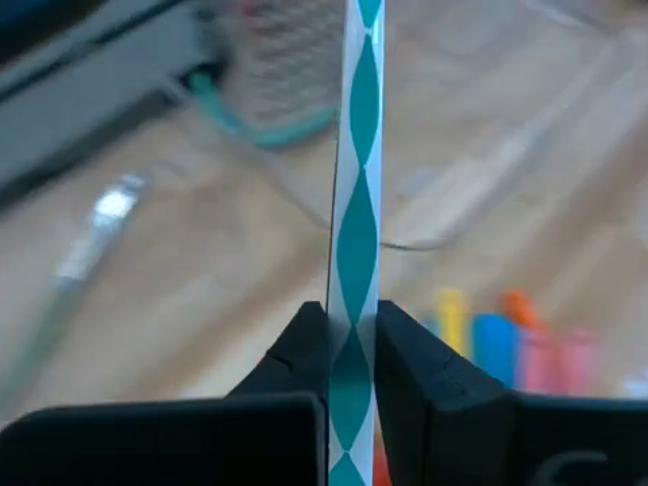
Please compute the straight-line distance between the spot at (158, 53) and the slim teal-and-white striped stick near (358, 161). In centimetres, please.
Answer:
Approx. 40.2 cm.
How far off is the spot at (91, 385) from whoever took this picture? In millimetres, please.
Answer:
Approx. 300 mm.
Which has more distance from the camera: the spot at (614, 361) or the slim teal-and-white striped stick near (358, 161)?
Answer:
The spot at (614, 361).
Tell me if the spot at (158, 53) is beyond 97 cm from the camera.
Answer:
No.
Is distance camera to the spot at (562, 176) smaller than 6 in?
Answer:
No.
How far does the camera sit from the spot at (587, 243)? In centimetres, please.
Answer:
Approx. 35.5 cm.
